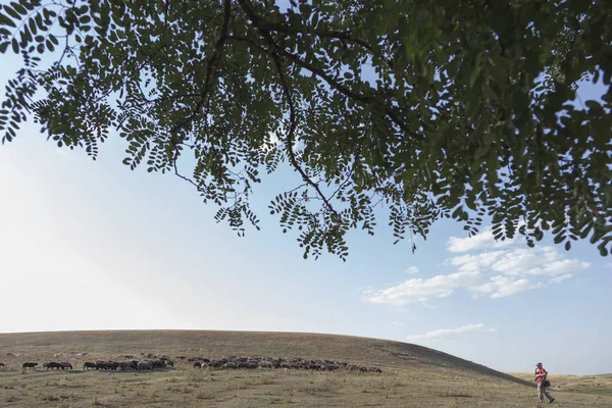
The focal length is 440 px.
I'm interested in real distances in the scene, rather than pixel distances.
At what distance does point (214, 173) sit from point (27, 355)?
96.6 ft

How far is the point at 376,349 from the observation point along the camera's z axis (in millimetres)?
48656

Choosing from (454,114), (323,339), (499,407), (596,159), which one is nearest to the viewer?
(596,159)

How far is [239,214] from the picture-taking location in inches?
305

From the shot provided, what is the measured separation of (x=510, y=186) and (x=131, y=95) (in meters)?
5.55

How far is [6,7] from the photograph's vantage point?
3.38 m

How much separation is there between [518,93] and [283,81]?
3.44m

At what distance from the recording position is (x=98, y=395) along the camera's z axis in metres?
15.6

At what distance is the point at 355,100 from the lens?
16.2 feet

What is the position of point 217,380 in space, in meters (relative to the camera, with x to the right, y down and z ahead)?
(-3.98, 7.98, 19.83)

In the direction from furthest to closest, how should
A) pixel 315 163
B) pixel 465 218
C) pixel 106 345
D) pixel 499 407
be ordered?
pixel 106 345, pixel 499 407, pixel 315 163, pixel 465 218

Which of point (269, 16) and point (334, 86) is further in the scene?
point (269, 16)

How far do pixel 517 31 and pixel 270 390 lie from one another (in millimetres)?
18131

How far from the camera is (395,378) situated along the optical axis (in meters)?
26.0

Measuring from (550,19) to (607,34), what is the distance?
42 cm

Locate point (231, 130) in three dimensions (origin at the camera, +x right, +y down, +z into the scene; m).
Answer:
(-1.34, -1.33, 7.89)

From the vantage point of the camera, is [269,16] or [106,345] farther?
[106,345]

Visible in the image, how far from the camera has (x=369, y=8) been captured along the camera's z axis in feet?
13.9

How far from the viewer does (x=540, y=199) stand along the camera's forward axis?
331cm

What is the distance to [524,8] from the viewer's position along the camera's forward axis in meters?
2.16

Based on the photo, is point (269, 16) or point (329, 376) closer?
point (269, 16)

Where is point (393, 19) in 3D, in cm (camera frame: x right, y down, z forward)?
(52, -109, 260)

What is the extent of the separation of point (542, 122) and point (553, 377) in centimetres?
5361
